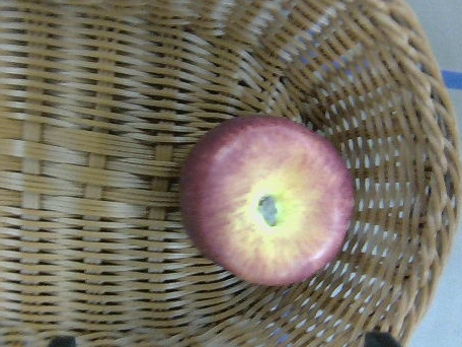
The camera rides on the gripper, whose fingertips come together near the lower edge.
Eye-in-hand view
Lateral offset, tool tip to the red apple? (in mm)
23 millimeters right
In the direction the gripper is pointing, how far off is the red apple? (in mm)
42 millimeters
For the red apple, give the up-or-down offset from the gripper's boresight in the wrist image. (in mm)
49 millimeters up
